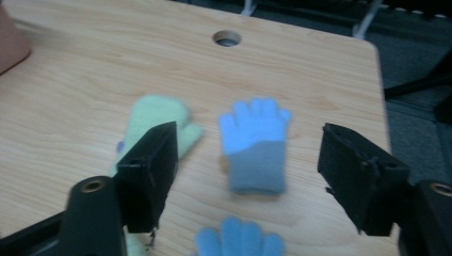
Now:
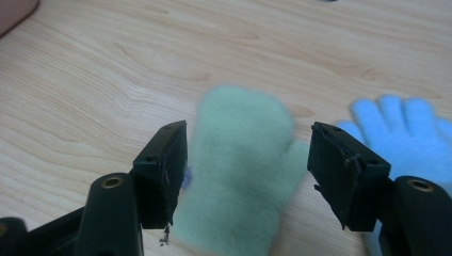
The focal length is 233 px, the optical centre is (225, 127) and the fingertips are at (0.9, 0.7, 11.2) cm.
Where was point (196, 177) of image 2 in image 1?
[126, 144]
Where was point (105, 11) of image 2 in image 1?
[77, 56]
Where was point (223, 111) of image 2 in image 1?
[145, 108]
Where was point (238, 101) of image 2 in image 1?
[155, 102]
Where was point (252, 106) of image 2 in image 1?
[163, 104]
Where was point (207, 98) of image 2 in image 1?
[137, 102]
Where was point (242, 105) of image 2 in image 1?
[157, 104]
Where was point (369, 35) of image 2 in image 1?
[251, 65]
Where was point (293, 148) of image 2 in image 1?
[188, 127]
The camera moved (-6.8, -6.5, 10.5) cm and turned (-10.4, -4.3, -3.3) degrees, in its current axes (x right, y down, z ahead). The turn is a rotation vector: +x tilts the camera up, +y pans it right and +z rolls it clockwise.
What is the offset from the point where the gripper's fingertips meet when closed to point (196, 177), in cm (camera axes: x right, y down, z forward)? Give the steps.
Match in image 1: (126, 144)
Lens distortion: small
Corrected for the turn = (126, 144) rotated by (10.4, 4.3, 3.3) degrees = (146, 97)
Parallax in y = 97 − 177 = -80 px
Pixels from centre = 97 − 127 = -30 px
Depth = (focal length × move down − pixels from centre × move ahead) / parallax = (233 × (-6.5) − (-30) × 10.5) / (-80) = (-1514.5 − (-315)) / (-80) = -1199.5 / (-80) = 15.0 cm
Right of the camera = (x − centre x) × depth / focal length = (196 − 225) × 15.0 / 233 = -1.9 cm
Down from the camera = (y − centre y) × depth / focal length = (177 − 127) × 15.0 / 233 = 3.2 cm
From the fingertips = (right, down, depth) − fingertips = (-1.9, 3.2, 15.0) − (0.9, 0.7, 11.2) = (-2.8, 2.5, 3.8) cm
Between the fingers? no
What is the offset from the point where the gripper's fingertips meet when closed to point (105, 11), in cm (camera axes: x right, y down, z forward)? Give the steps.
Match in image 1: (77, 56)
Lens distortion: small
Corrected for the turn = (77, 56) rotated by (10.4, 4.3, 3.3) degrees = (96, 2)
Parallax in x = 96 − 105 = -9 px, too small to triangulate
Estimated depth ≈ 23.9 cm
Right of the camera ≈ -12.5 cm
Down from the camera ≈ -12.1 cm
From the fingertips = (right, down, depth) − fingertips = (-12.5, -12.1, 23.9) − (0.9, 0.7, 11.2) = (-13.4, -12.8, 12.7) cm
Between the fingers? no
